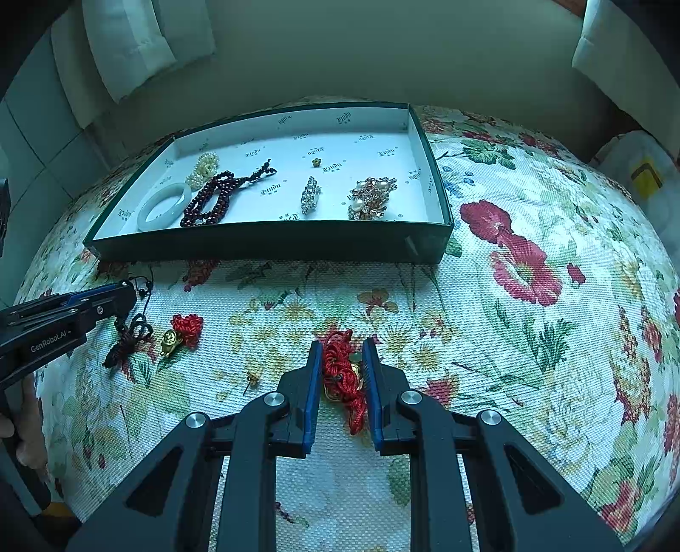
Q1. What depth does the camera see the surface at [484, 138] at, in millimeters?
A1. about 298 millimeters

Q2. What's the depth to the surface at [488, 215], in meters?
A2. about 0.180 meters

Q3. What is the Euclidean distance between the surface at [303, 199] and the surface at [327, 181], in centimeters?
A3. about 3.4 centimeters

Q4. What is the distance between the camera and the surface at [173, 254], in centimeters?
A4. about 17.1 centimeters

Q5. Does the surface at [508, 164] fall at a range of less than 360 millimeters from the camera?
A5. yes

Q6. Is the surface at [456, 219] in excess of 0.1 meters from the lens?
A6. yes

